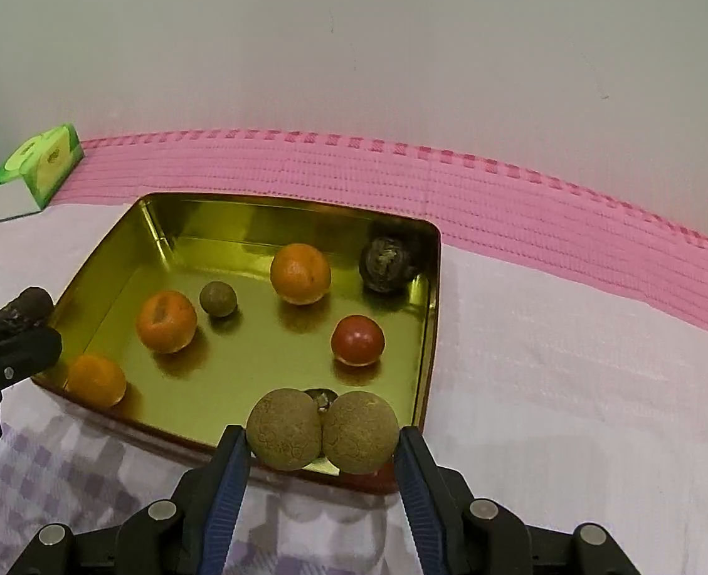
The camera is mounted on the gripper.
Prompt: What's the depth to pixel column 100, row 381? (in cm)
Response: around 18.8 cm

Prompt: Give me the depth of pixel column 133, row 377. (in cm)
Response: around 22.2 cm

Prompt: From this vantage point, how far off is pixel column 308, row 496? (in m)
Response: around 0.181 m

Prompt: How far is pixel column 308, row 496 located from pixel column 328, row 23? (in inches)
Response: around 16.5 in

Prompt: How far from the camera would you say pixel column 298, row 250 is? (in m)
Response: around 0.249 m

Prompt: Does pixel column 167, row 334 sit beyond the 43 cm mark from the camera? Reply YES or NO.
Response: NO

